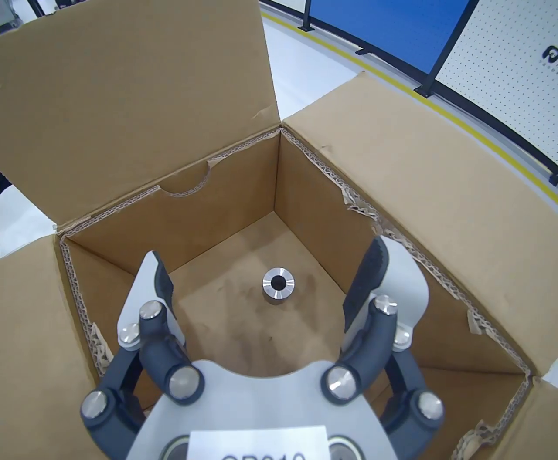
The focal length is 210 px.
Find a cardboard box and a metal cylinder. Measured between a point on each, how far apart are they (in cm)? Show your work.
Cardboard box: at (144, 133), depth ~ 16.3 cm
Metal cylinder: at (277, 283), depth ~ 25.8 cm
Gap across the image ~ 17.9 cm
Depth gap = 25.8 - 16.3 = 9.5 cm
Total distance = sqrt(gap across the image**2 + depth gap**2) = sqrt(17.9**2 + 9.5**2) = 20.3 cm
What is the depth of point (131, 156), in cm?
16.7
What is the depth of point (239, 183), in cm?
25.2
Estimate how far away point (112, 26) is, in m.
0.12
